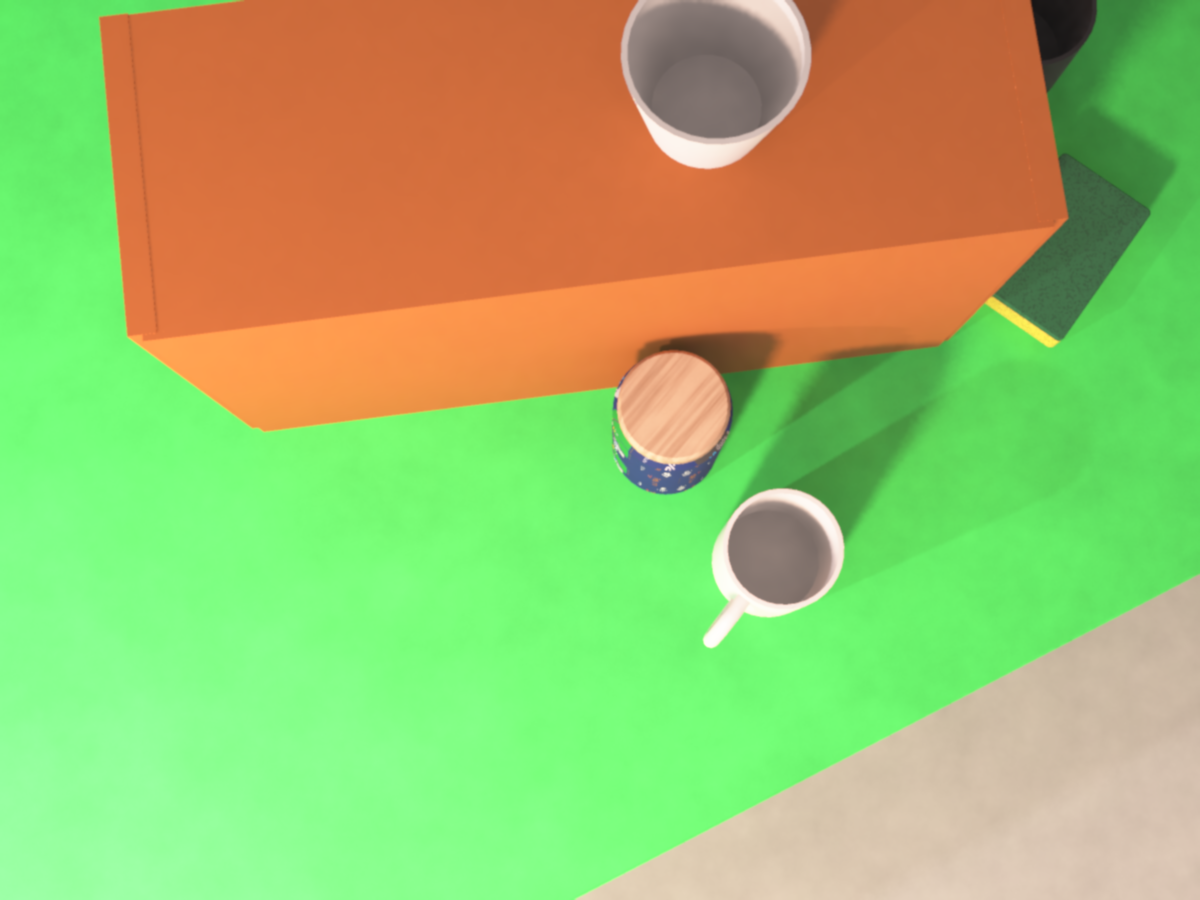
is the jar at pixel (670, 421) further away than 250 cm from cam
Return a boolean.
false
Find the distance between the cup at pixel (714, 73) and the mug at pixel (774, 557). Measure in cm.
38.3
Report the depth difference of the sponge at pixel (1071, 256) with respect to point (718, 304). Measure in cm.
20.0
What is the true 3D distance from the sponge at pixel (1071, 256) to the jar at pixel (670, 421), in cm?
33.8
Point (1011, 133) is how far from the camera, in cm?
85.5
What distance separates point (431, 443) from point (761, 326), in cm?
26.5
